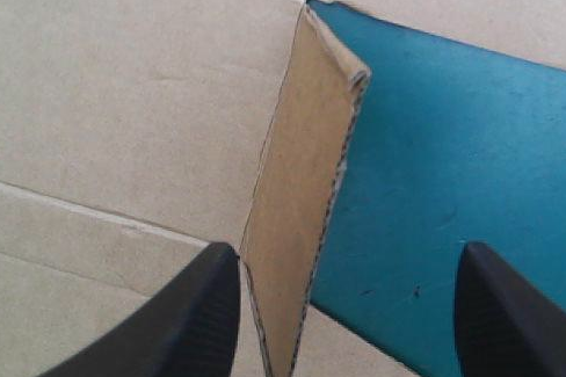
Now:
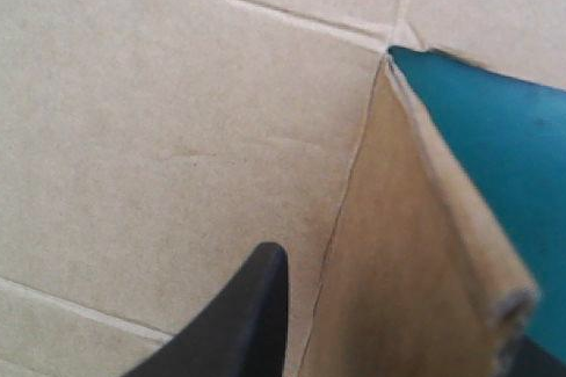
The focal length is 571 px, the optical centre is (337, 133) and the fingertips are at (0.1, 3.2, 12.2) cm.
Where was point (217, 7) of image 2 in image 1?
out of view
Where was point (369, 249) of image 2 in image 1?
[292, 126]
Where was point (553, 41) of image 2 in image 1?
out of view
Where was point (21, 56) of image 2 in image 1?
[31, 3]
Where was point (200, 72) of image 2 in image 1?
[171, 16]
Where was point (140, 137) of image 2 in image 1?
[123, 66]
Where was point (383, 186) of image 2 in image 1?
[301, 82]
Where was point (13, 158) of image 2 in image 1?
[19, 84]
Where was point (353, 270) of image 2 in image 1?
[281, 146]
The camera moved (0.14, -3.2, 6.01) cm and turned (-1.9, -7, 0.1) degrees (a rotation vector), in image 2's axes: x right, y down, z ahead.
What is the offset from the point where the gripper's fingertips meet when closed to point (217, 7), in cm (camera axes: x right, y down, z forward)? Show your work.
Same point in image 1: out of view, so can't triangulate
Depth: about 13.8 cm
Right of the camera = (x - centre x) * depth / focal length = (217 - 337) * 13.8 / 571 = -2.9 cm
Down from the camera = (y - centre y) * depth / focal length = (7 - 133) * 13.8 / 571 = -3.0 cm
From the fingertips = (right, down, depth) - fingertips = (-2.9, -3.0, 13.8) - (0.1, 3.2, 12.2) = (-3.0, -6.2, 1.6) cm
Between the fingers? no
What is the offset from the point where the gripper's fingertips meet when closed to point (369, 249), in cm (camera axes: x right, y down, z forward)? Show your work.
Same point in image 1: (292, 126)
Lens distortion: small
With the camera's turn undone = (292, 126) rotated by (1.9, 7, -0.1) degrees = (362, 107)
Disparity in y = 107 - 249 = -142 px
Pixels from centre = 107 - 133 = -26 px
Depth = (focal length * move down - pixels from centre * move ahead) / disparity = (571 * (-3.2) - (-26) * 6.01) / (-142) = (-1827.2 - (-156.26)) / (-142) = -1670.94 / (-142) = 11.8 cm
Right of the camera = (x - centre x) * depth / focal length = (369 - 337) * 11.8 / 571 = 0.7 cm
Down from the camera = (y - centre y) * depth / focal length = (249 - 133) * 11.8 / 571 = 2.4 cm
From the fingertips = (right, down, depth) - fingertips = (0.7, 2.4, 11.8) - (0.1, 3.2, 12.2) = (0.6, -0.8, -0.4) cm
Between the fingers? yes
